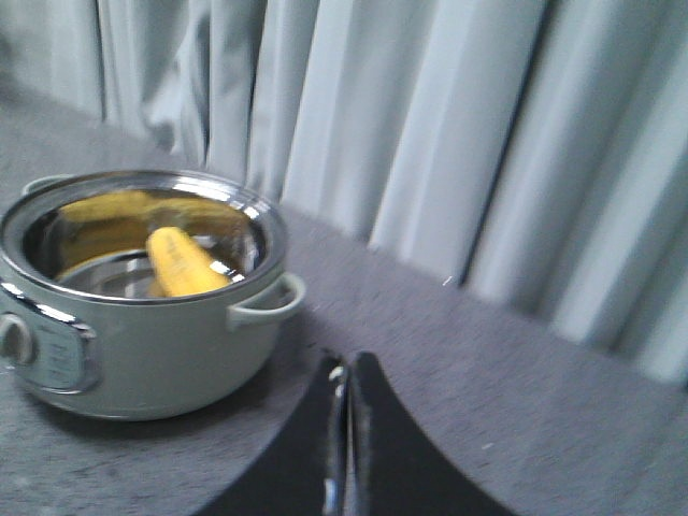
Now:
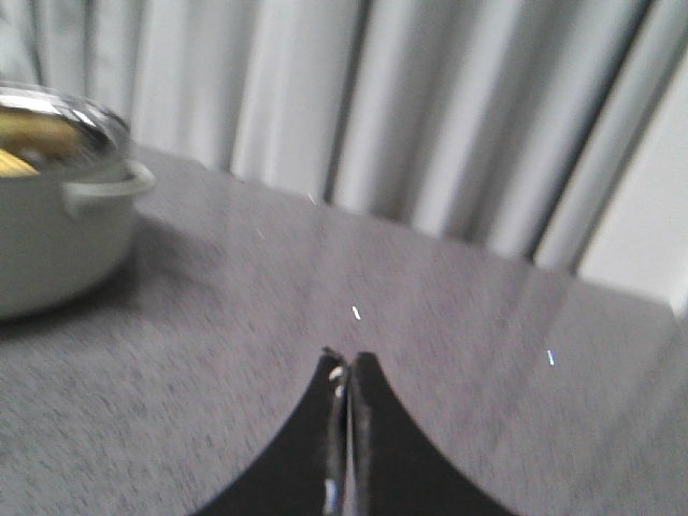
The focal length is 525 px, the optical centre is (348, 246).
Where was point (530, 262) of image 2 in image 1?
out of view
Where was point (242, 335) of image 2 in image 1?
hidden
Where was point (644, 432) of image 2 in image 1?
out of view
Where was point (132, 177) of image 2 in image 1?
[286, 291]
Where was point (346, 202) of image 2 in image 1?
[483, 289]
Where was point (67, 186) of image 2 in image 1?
[230, 306]
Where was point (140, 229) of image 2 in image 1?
hidden
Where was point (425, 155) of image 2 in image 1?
[577, 253]
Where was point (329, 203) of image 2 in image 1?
[464, 287]
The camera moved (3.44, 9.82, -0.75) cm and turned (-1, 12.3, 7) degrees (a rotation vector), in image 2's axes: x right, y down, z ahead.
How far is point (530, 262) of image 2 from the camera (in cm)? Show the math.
In image 1: out of view, so can't triangulate
Depth ≈ 71.1 cm
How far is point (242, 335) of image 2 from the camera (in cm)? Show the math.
In image 1: hidden, so can't triangulate
Depth ≈ 45.9 cm
